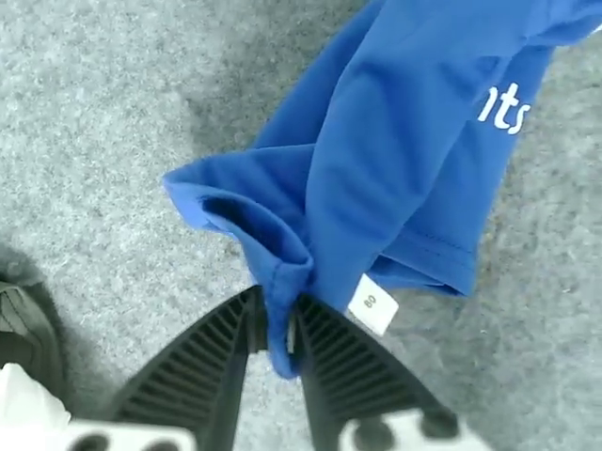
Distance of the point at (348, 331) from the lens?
approx. 109 mm
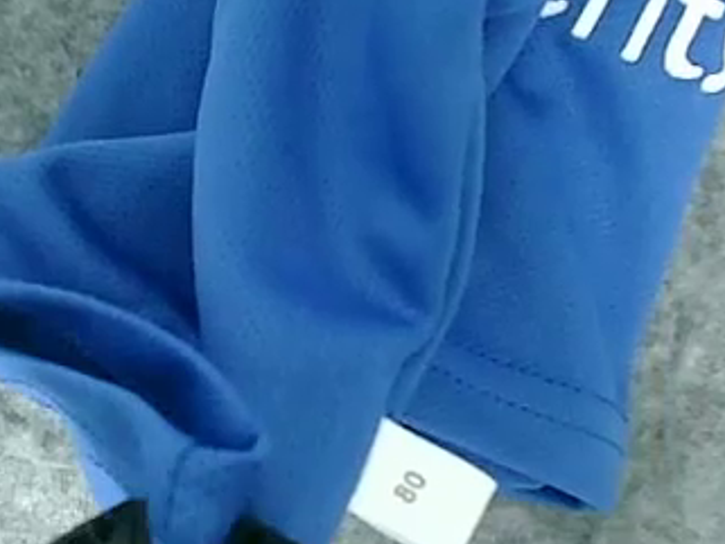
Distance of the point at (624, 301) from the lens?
approx. 185 mm
